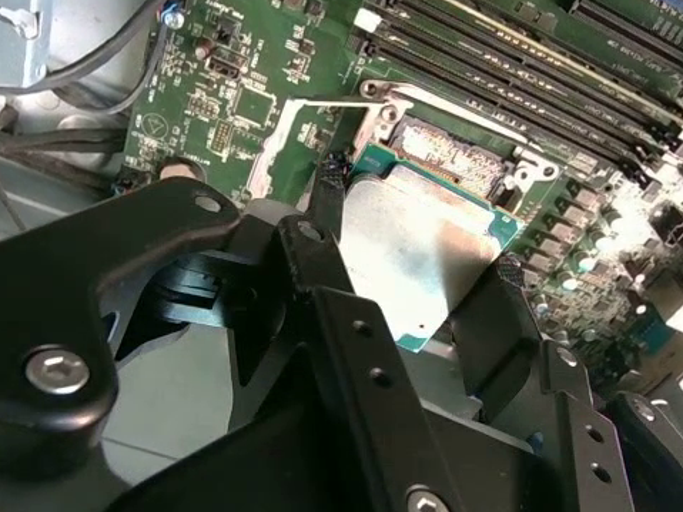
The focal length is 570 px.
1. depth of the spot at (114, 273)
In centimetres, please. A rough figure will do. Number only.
8
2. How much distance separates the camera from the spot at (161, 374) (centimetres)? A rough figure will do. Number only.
24
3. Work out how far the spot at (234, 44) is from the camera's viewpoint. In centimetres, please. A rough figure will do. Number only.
25
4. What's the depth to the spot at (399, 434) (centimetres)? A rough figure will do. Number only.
7
